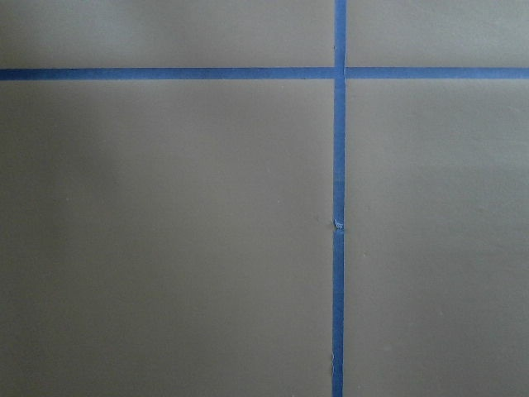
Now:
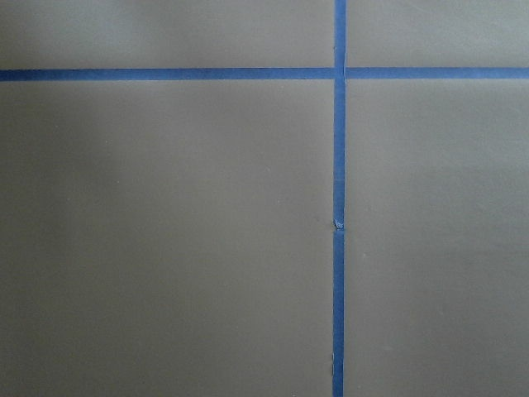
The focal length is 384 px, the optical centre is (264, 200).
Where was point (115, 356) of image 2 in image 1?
[114, 356]
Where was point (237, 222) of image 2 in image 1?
[237, 222]
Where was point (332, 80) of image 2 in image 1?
[332, 80]
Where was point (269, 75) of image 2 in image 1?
[268, 75]
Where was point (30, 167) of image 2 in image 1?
[29, 167]
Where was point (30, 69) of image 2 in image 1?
[29, 68]
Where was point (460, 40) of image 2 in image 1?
[461, 40]
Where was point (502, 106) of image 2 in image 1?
[503, 106]
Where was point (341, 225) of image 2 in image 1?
[341, 225]
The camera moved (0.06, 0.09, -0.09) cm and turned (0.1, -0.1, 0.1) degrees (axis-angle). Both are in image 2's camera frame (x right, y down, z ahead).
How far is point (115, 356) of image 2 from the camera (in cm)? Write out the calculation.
Same point in image 1: (114, 356)
Lens distortion: small
With the camera's turn undone = (114, 356) rotated by (-0.1, 0.1, -0.1) degrees = (115, 357)
Parallax in y = 357 − 356 = 1 px, too small to triangulate
Depth ≈ 34.8 cm
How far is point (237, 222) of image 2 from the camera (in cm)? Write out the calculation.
Same point in image 1: (237, 222)
Lens distortion: small
With the camera's turn undone = (237, 222) rotated by (-0.1, 0.1, -0.1) degrees = (238, 223)
Parallax in x = 238 − 237 = 1 px, too small to triangulate
Depth ≈ 34.2 cm
